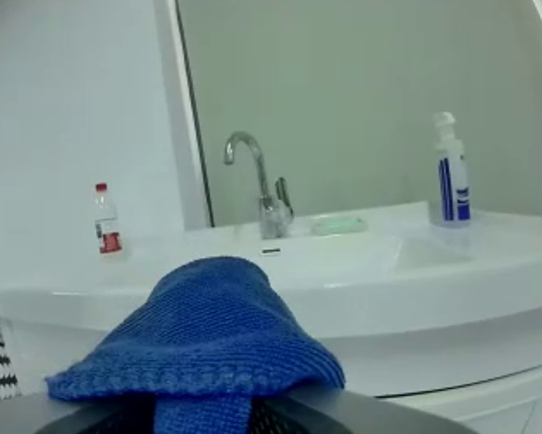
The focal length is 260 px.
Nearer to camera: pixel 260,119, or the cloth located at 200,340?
The cloth located at 200,340.
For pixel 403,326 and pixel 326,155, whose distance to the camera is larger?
Pixel 326,155.
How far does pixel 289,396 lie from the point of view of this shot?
About 7.2 centimetres.
